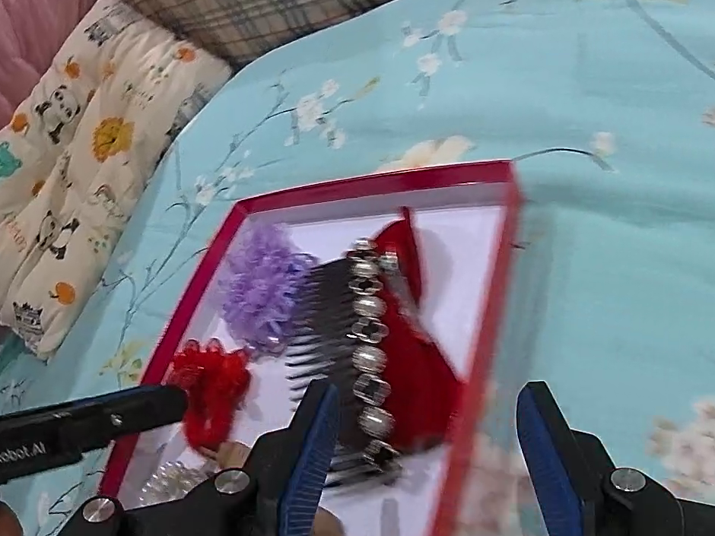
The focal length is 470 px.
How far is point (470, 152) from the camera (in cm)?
28.0
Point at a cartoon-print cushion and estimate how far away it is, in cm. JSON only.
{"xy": [33, 217], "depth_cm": 39.9}
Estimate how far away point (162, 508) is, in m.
0.071
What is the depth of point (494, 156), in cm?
27.1
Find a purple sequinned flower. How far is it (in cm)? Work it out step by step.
Pixel: (266, 268)
Edges: (242, 344), (283, 228)
Apparent size = sqrt((283 - 242)^2 + (344 - 228)^2) = 123 px
Physical size ≈ 7.3 cm
Distance from the camera = focal length * physical size / apparent size = 470 * 7.3 / 123 = 27.9 cm
